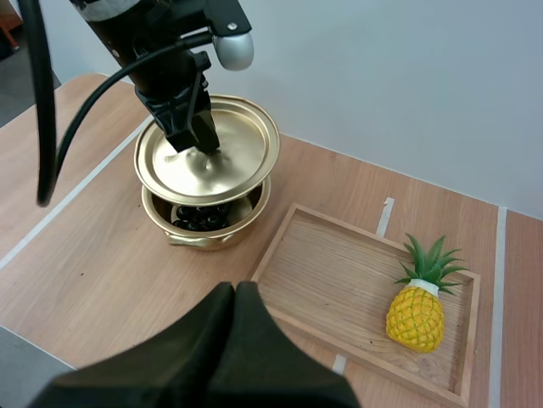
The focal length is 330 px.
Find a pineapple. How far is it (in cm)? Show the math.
Position in the image: (416, 319)
Endpoints: (412, 349), (440, 237)
Apparent span = √((440 - 412)² + (349 - 237)²) = 115 px
True span ≈ 12.9 cm
Depth = focal length · true span / apparent span = 330 · 12.9 / 115 = 37.0 cm
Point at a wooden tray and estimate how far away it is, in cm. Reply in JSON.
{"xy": [327, 274], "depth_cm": 42.9}
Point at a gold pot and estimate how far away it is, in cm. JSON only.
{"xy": [248, 207], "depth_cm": 44.4}
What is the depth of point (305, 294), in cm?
41.2
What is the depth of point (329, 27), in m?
0.41
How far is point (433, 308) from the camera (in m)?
0.35
